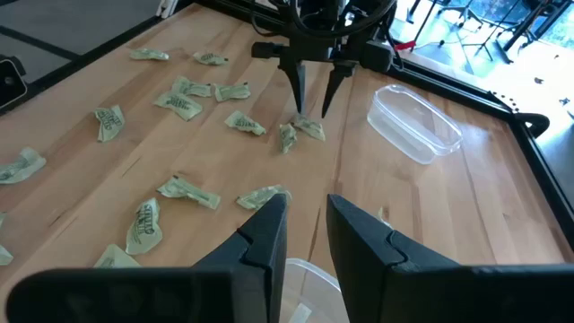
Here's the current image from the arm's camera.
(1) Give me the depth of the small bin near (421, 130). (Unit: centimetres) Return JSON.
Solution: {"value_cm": 45.6}
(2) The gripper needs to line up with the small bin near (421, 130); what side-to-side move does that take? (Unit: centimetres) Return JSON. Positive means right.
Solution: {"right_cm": 20.1}
